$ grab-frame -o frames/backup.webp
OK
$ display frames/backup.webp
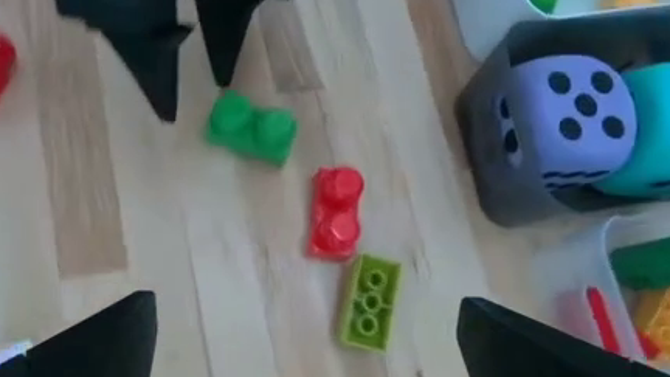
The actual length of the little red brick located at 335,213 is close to 67 millimeters.
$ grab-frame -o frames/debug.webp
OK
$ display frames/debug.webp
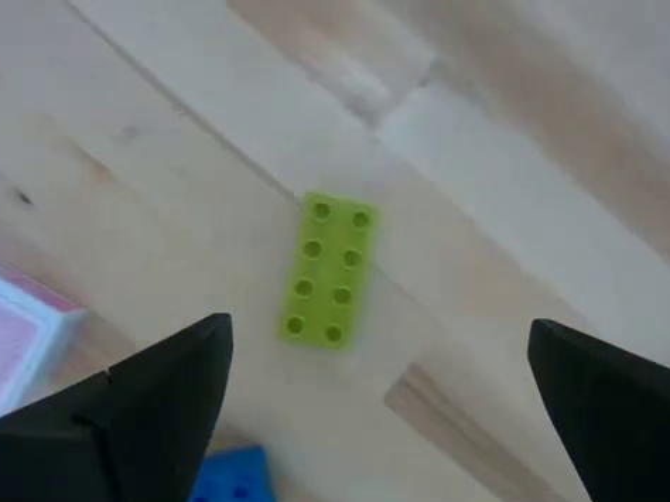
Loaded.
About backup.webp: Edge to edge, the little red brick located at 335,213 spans 33 millimeters.
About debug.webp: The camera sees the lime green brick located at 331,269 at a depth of 198 millimeters.
